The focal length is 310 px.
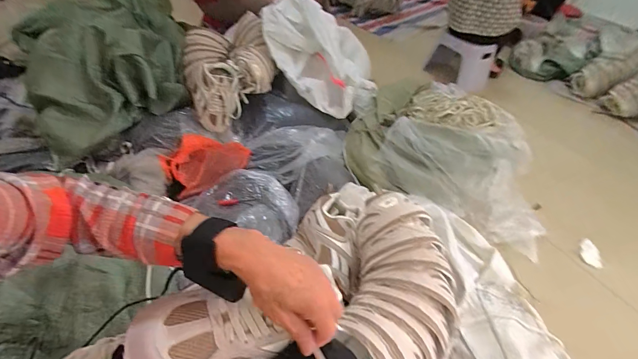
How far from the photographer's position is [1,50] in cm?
141.5

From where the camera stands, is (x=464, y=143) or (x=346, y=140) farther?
(x=346, y=140)

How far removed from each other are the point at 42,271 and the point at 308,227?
586mm

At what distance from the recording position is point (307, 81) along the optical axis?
1.105 metres

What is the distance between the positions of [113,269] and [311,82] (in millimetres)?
825

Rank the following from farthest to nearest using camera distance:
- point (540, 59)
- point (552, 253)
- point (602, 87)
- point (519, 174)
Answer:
point (540, 59) → point (602, 87) → point (519, 174) → point (552, 253)

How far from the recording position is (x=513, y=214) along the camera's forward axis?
3.238ft

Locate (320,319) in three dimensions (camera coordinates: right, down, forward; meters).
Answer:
(0.002, 0.132, 0.286)

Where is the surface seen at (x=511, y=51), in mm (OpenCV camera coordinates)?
(1412, -942, 2243)

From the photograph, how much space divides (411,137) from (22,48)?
5.848 feet

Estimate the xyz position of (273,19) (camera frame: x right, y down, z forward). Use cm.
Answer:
(-15.7, -54.8, 104.6)

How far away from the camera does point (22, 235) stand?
25.7cm

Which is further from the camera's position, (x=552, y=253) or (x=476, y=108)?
(x=476, y=108)

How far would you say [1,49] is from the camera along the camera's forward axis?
1.415m

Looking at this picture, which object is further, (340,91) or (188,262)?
(340,91)

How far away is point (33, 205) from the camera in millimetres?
260

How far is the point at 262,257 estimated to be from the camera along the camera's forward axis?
0.935 feet

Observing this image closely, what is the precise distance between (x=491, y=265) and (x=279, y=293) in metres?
0.786

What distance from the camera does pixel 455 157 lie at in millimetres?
1005

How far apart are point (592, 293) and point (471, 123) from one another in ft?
2.097

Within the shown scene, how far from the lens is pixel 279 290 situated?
0.922ft

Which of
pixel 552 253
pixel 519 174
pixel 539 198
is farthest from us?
pixel 539 198

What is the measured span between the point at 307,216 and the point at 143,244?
0.363 meters
